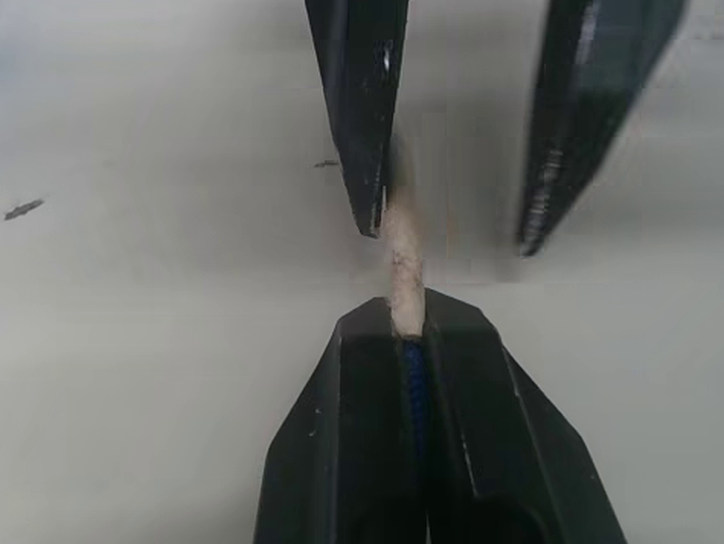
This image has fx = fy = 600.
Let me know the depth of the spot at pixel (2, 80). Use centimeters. ~14.7 centimeters.
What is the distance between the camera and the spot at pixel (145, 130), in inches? ~5.3 inches.
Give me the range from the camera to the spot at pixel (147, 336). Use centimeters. ~10.7 centimeters.
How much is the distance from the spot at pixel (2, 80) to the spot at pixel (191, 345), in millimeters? ~96 millimeters.
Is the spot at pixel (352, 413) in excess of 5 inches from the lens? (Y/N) N.
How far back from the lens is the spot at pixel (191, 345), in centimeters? ~10.5 centimeters.
